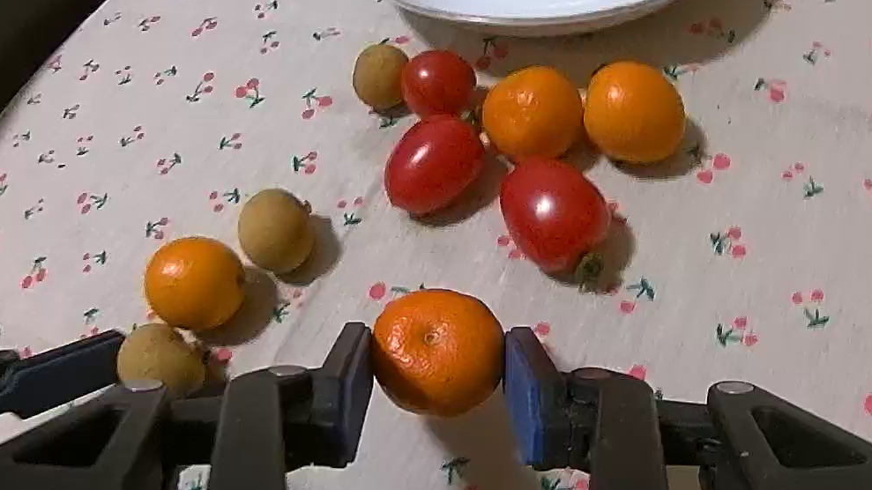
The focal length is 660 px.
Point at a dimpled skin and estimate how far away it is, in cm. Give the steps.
Position in the image: (438, 352)
Opposite edges: (435, 417), (439, 289)
Size in pixels = sqrt((439 - 435)^2 + (417 - 289)^2) = 128 px
Physical size ≈ 2.8 cm
Depth = focal length * physical size / size in pixels = 660 * 2.8 / 128 = 14.4 cm
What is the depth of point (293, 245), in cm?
22.0
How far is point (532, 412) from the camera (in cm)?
10.3
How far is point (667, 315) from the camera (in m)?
0.19
